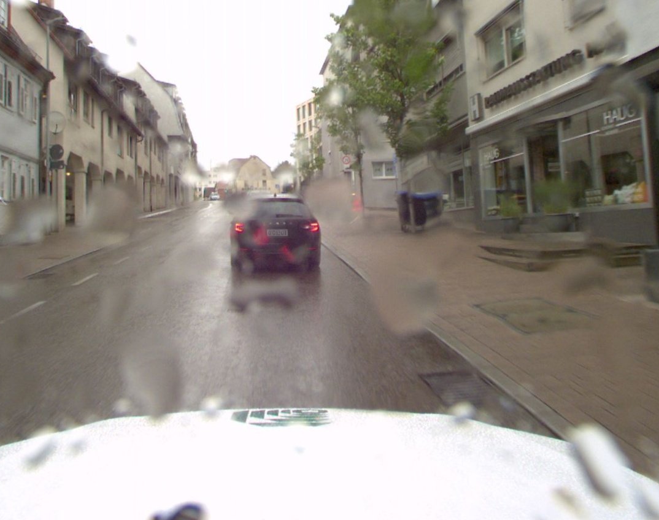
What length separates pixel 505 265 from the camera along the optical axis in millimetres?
11156

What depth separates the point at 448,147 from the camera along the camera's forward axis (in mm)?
24364

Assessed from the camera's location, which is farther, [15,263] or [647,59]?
[15,263]

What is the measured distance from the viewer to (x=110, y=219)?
34093mm

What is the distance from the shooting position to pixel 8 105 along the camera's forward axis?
706 inches

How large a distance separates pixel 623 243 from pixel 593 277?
9.04 ft

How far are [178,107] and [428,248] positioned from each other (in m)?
51.2

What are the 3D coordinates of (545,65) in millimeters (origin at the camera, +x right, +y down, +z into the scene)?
(4901, -4454, 13807)

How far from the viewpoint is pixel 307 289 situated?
9408 millimetres

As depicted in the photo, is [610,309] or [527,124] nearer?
[610,309]

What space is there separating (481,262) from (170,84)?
185 feet

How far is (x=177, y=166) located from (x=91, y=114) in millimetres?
33615

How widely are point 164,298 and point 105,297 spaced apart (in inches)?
40.9

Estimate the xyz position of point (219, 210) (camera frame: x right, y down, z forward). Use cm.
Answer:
(-204, -91, 1066)

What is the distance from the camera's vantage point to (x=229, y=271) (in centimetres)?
1086

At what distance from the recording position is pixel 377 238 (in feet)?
55.3

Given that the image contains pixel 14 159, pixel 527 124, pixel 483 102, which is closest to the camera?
pixel 527 124

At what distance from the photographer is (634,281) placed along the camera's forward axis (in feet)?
27.6

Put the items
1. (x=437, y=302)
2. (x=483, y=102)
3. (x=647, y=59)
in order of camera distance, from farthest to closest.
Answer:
1. (x=483, y=102)
2. (x=437, y=302)
3. (x=647, y=59)

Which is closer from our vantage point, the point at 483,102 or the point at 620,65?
the point at 620,65

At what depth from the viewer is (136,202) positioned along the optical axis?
137 ft

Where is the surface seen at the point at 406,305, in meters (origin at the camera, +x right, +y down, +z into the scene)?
(0.94, 0.55, 7.89)

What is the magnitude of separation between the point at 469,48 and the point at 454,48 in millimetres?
1404
